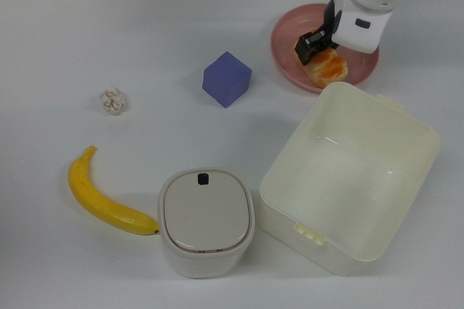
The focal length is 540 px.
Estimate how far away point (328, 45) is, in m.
0.902
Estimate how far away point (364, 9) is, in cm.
76.7
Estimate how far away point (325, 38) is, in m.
0.879
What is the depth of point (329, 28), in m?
0.858
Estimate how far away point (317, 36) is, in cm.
88.0
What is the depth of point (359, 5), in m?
0.763
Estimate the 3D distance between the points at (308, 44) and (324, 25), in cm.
3.6
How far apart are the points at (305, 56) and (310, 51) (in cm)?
1.6
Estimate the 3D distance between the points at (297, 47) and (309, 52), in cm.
2.7
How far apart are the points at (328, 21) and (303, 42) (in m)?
0.054
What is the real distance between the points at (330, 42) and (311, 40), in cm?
4.0
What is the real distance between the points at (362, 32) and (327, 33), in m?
0.101
